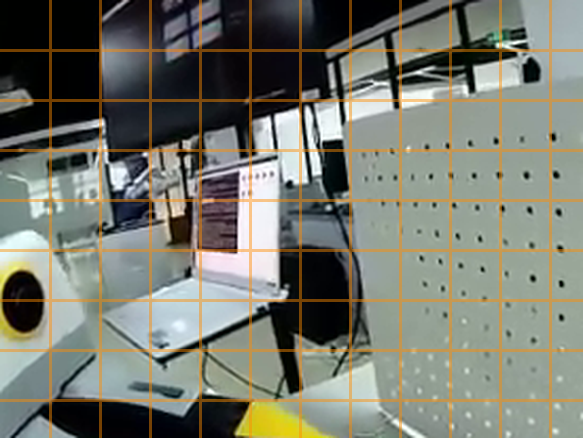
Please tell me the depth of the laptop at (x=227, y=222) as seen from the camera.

around 903 millimeters

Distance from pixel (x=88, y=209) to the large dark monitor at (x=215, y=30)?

around 5401 millimeters

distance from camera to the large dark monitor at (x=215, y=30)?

around 704 millimeters

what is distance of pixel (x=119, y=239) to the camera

around 4142 millimeters

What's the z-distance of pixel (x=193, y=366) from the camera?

around 2558 millimeters

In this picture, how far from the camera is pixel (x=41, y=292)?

around 152 millimeters

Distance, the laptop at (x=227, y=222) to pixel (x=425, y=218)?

around 566 millimeters

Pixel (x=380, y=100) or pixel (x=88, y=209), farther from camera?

pixel (x=88, y=209)

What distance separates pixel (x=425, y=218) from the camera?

around 396 millimeters

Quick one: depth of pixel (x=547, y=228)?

around 275 millimeters

